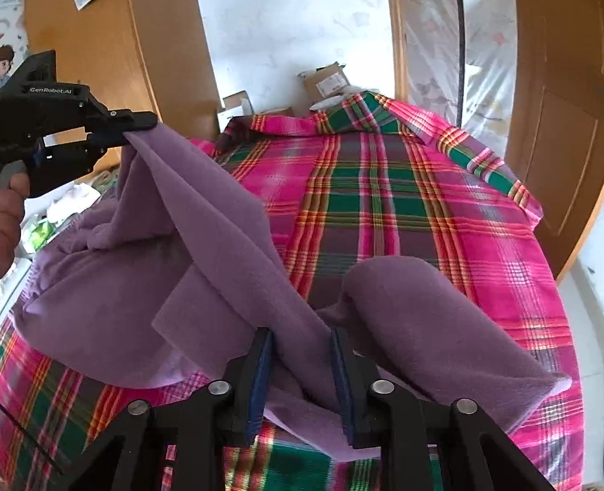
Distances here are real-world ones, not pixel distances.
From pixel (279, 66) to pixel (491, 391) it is 150.9 cm.
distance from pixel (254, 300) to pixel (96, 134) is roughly 18.8 cm
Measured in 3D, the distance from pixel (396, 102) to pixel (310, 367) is 45.6 cm.
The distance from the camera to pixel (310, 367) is 11.4 cm.
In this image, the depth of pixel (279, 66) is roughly 120.4 cm.
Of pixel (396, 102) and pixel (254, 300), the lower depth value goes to pixel (254, 300).
